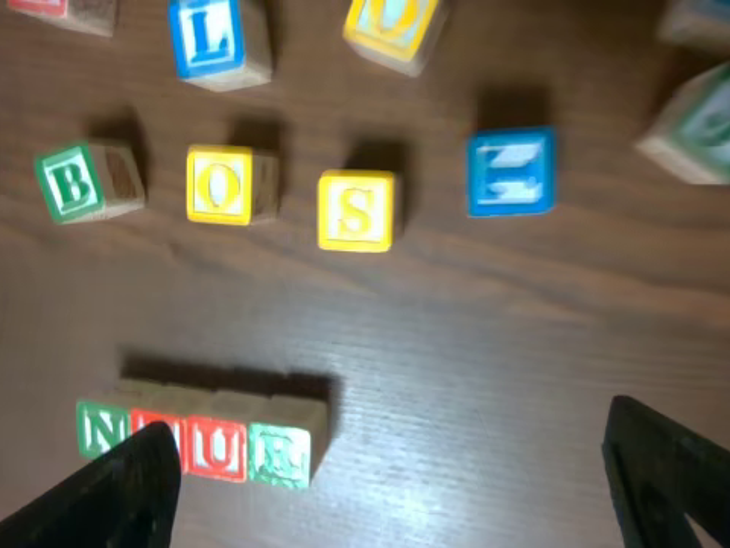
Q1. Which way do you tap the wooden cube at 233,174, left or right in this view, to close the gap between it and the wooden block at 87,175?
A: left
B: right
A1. A: left

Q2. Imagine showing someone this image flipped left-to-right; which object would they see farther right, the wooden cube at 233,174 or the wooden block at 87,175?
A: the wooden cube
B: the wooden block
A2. B: the wooden block

